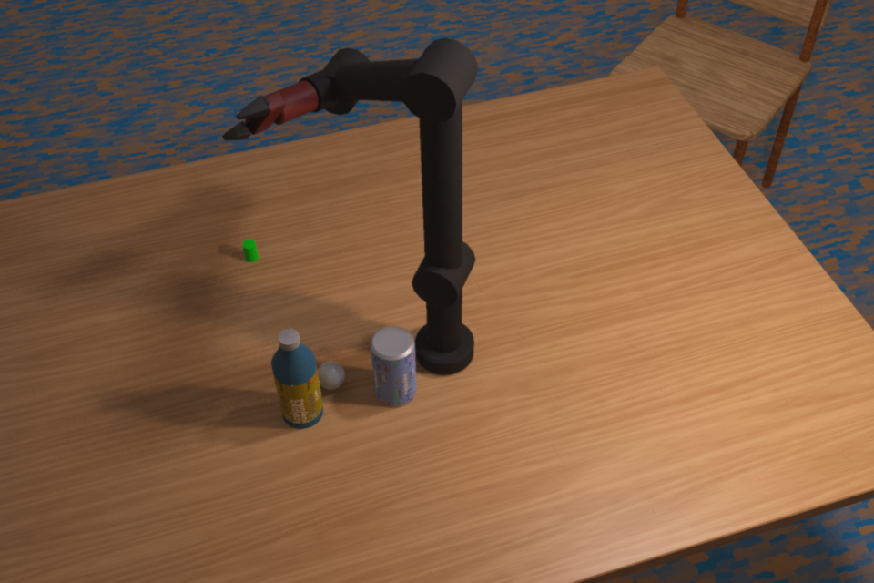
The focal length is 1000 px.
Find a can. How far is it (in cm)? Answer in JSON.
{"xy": [393, 365], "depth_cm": 147.6}
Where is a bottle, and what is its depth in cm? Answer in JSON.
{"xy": [297, 382], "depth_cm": 144.3}
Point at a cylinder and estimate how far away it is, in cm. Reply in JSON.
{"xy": [250, 250], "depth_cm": 175.1}
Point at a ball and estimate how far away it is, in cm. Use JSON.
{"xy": [330, 375], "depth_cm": 154.8}
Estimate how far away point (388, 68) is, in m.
1.326
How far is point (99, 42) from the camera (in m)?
3.680
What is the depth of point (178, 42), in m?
3.674
